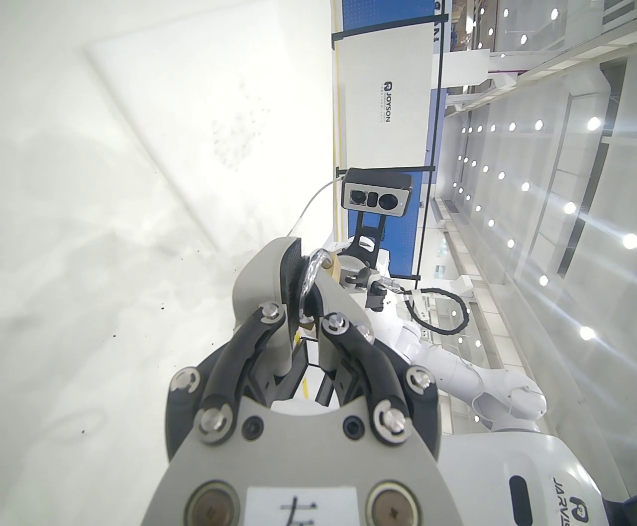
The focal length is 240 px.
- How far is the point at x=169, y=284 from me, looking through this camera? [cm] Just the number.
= 22.0
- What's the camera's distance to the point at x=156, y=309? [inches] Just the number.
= 8.2
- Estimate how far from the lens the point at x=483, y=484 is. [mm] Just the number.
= 330
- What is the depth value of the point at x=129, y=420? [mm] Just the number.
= 195
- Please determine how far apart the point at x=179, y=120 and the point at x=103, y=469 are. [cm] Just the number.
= 30.1
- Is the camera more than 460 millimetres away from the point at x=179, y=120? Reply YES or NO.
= NO
